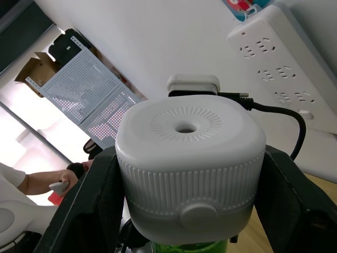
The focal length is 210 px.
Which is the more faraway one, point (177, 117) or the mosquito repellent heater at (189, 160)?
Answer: Farther: point (177, 117)
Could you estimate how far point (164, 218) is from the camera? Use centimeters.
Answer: Roughly 7.3 cm.
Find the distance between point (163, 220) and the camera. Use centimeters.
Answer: I'd say 7.4 cm.
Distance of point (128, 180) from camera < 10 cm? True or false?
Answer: true
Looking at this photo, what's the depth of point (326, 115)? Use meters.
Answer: It's roughly 0.218 m from the lens.
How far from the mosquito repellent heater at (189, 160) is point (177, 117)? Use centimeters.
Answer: That's roughly 2.8 cm.
